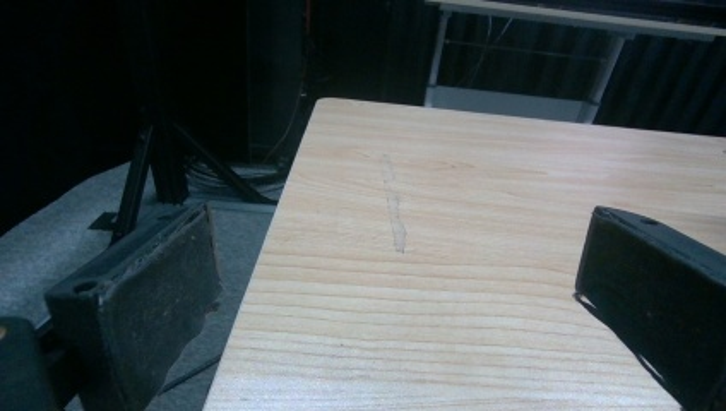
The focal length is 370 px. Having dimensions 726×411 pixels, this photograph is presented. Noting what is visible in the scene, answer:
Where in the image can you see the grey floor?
(77, 213)

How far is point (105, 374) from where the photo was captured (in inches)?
2.25

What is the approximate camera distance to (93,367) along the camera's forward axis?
0.187 ft
